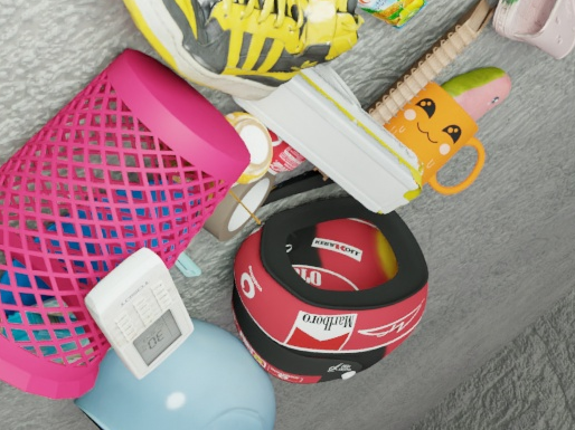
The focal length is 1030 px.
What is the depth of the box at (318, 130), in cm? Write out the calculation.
Endpoints: (282, 83), (418, 194)
Actual size: about 15.9 cm
Apparent size = sqrt((418 - 282)^2 + (194 - 83)^2) = 176 px
Depth = focal length * actual size / apparent size = 1030 * 15.9 / 176 = 93.1 cm
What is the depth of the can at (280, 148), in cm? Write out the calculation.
Endpoints: (341, 78), (270, 174)
Actual size: about 11.4 cm
Apparent size = sqrt((341 - 270)^2 + (174 - 78)^2) = 119 px
Depth = focal length * actual size / apparent size = 1030 * 11.4 / 119 = 98.7 cm
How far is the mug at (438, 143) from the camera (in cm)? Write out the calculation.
Endpoints: (404, 105), (473, 182)
Actual size: about 10.9 cm
Apparent size = sqrt((473 - 404)^2 + (182 - 105)^2) = 103 px
Depth = focal length * actual size / apparent size = 1030 * 10.9 / 103 = 109.0 cm
